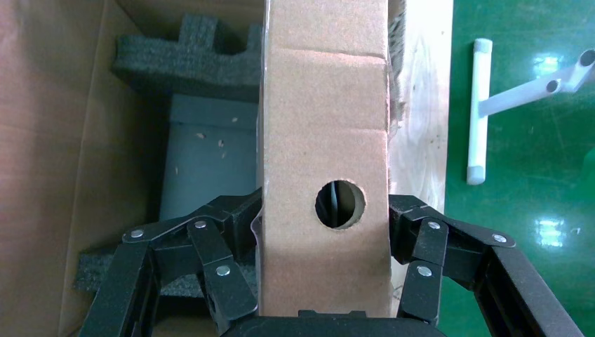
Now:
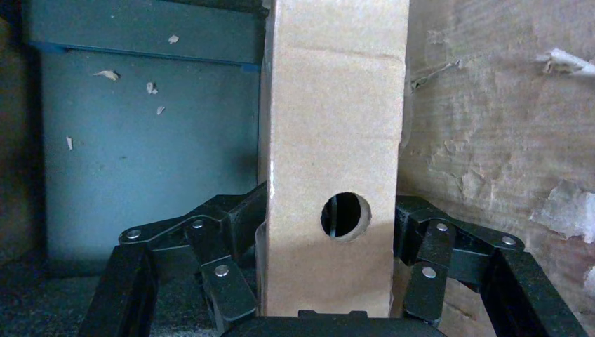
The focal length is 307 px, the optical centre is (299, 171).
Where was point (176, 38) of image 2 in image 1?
[236, 118]
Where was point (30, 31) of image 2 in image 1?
[169, 116]
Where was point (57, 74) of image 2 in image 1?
[175, 135]
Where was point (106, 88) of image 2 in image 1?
[197, 142]
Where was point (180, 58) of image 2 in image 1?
[237, 128]
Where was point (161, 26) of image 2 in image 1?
[229, 112]
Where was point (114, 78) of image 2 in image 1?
[202, 137]
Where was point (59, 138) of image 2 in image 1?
[171, 168]
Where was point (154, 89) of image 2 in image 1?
[221, 144]
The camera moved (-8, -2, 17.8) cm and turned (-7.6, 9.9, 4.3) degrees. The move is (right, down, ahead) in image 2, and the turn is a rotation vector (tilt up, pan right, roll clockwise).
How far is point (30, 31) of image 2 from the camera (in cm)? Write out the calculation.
Match in image 1: (169, 116)
Lens distortion: small
With the camera's turn undone = (169, 116) rotated by (7.6, -9.9, -4.3) degrees = (89, 78)
Disparity in x = 89 - 30 = 59 px
Pixels from centre = 89 - 299 = -210 px
Depth = (focal length · move right - pixels from centre · move ahead) / disparity = (307 · (-8) - (-210) · 17.8) / 59 = (-2456 - (-3738)) / 59 = 1282 / 59 = 21.7 cm
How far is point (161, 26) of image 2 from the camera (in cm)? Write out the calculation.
Match in image 1: (229, 112)
Lens distortion: small
With the camera's turn undone = (229, 112) rotated by (7.6, -9.9, -4.3) degrees = (160, 72)
Disparity in y = 72 - 26 = 46 px
Pixels from centre = 72 - 171 = -99 px
Depth = (focal length · move down - pixels from centre · move ahead) / disparity = (307 · (-2) - (-99) · 17.8) / 46 = (-614 - (-1762.2)) / 46 = 1148.2 / 46 = 25.0 cm
